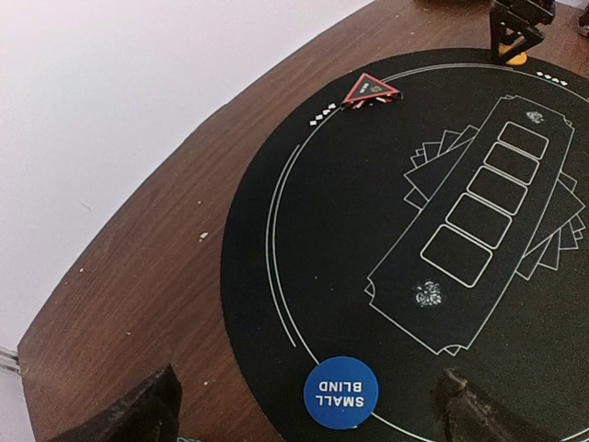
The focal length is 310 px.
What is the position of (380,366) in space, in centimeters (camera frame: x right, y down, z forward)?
(5.0, 8.7, 18.1)

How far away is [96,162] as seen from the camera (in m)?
0.34

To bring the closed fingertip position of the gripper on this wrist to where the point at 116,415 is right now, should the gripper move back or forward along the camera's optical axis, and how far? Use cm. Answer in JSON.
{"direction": "back", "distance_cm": 3.3}

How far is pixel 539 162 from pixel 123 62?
46.7cm

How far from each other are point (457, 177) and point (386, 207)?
68 millimetres

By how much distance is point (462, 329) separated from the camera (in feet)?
0.58

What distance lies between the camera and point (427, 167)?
0.820 ft

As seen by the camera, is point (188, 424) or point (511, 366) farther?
point (188, 424)

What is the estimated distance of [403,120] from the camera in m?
0.29

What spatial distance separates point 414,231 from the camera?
22.3 cm

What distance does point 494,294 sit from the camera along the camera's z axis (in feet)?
0.59

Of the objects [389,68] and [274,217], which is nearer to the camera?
[274,217]

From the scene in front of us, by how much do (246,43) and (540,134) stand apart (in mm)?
407

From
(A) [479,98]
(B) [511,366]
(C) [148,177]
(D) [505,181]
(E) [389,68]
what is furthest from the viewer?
(C) [148,177]

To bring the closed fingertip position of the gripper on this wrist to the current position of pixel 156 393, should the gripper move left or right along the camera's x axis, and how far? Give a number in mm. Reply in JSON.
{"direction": "left", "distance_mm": 46}

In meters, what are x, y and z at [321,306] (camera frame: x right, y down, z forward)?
(0.013, 0.054, 0.217)

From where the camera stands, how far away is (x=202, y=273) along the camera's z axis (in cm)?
27.2

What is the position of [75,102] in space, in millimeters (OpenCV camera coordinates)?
(-279, -156, 286)

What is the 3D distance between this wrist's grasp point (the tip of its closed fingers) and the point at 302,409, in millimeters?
110

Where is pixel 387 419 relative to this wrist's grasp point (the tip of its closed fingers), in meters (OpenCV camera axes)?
(0.051, 0.063, 0.069)

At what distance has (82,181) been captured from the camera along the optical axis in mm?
339

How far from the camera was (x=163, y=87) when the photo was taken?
35.9cm

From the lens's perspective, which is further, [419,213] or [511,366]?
[419,213]

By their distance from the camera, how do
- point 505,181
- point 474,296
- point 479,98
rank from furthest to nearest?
1. point 479,98
2. point 505,181
3. point 474,296

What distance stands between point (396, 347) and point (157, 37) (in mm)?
429

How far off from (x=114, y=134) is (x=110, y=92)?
0.06 metres

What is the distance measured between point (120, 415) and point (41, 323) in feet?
1.42
